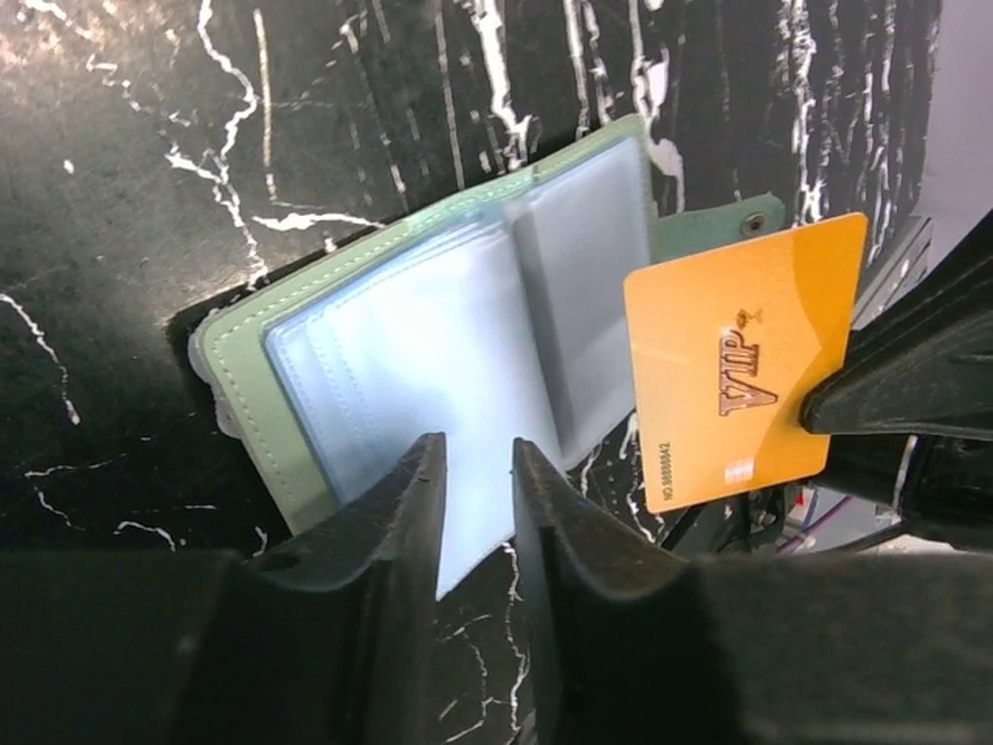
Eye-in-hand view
Laterally, the tan-orange credit card lies away from the gripper tips by 6.2 cm right.
Moving straight along its axis, the tool tip reaches the level of the tan-orange credit card after 2.0 cm.
